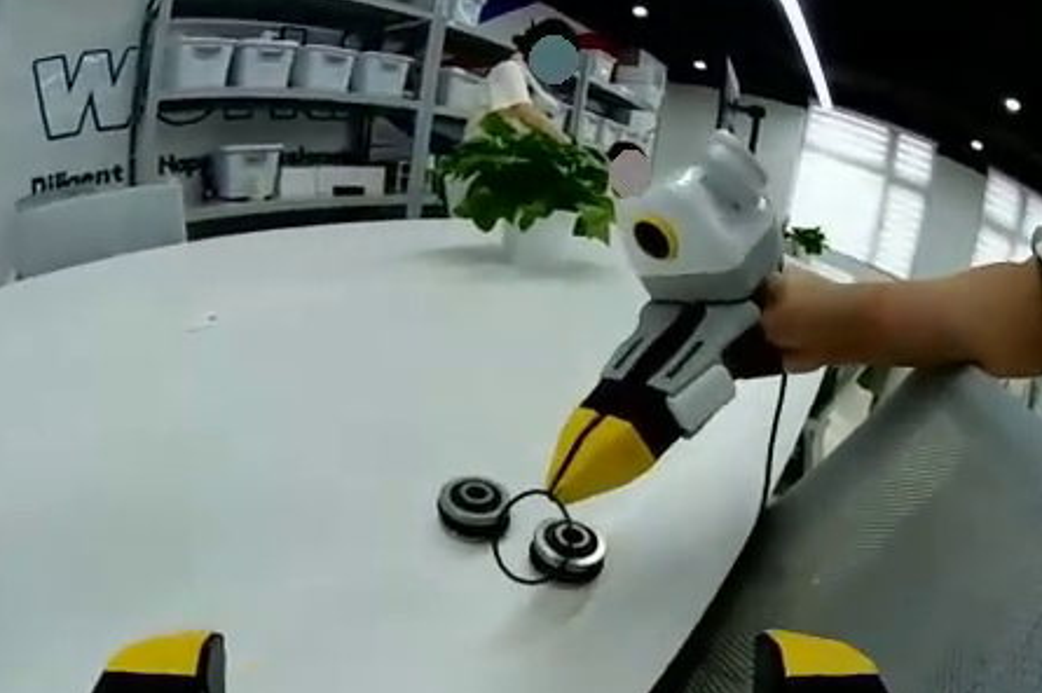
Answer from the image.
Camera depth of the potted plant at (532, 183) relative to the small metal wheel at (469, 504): farther.
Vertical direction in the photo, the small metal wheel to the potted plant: up.
